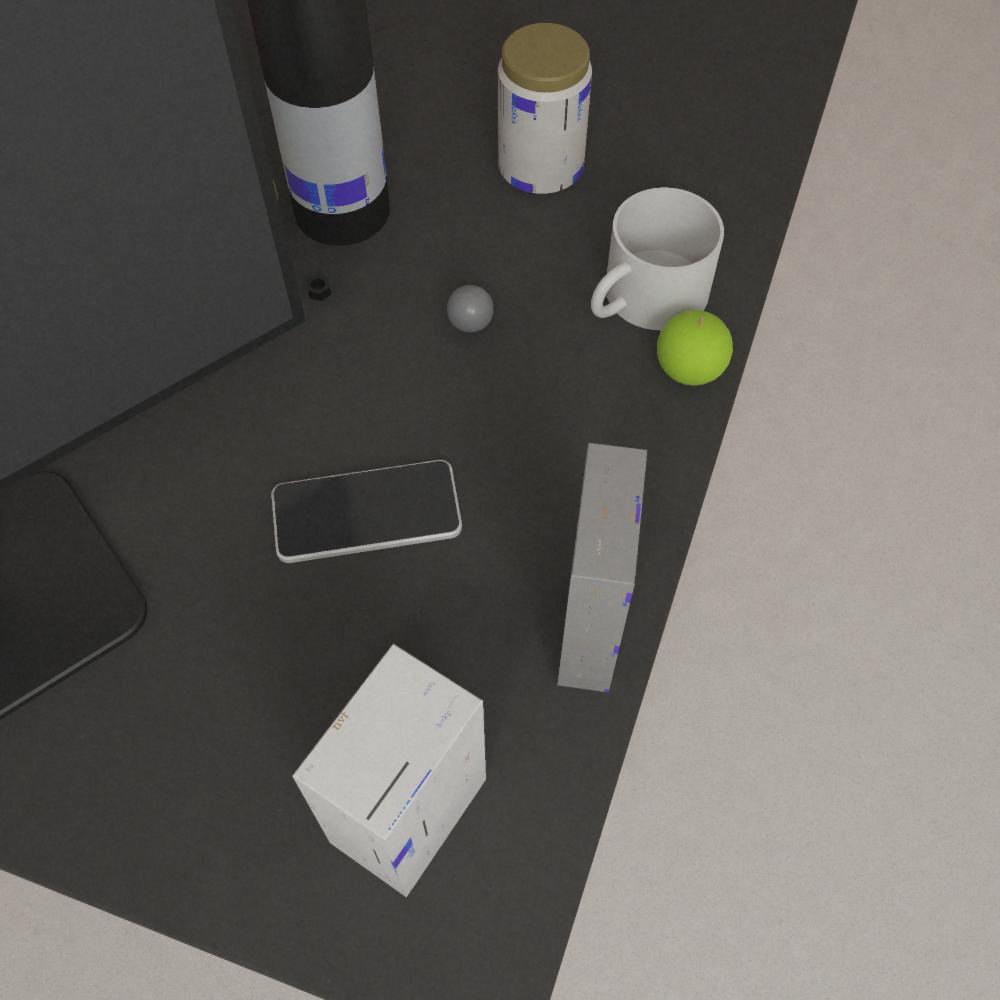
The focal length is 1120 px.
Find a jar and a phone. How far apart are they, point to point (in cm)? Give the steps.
Jar: pixel (543, 107), depth ≈ 94.8 cm
Phone: pixel (365, 511), depth ≈ 86.2 cm
Difference in the image plane ≈ 37.0 cm
Depth difference = 94.8 − 86.2 = 8.6 cm
Total distance = √(difference in the image plane² + depth difference²) = √(37.0² + 8.6²) = 38.0 cm
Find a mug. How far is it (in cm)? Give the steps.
Position in the image: (664, 242)
Edges: (642, 327), (677, 189)
Size in pixels = √((677 − 642)² + (327 − 189)²) = 142 px
True size ≈ 11.8 cm
Depth = focal length × true size / size in pixels = 1120 × 11.8 / 142 = 93.1 cm
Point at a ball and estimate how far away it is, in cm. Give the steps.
Position in the image: (470, 308)
Edges: (447, 308), (493, 308)
Size in pixels = 493 − 447 = 46 px
True size ≈ 3.8 cm
Depth = focal length × true size / size in pixels = 1120 × 3.8 / 46 = 92.5 cm
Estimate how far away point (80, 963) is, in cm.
142.8
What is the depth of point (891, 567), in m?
1.71
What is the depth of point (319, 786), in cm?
60.4
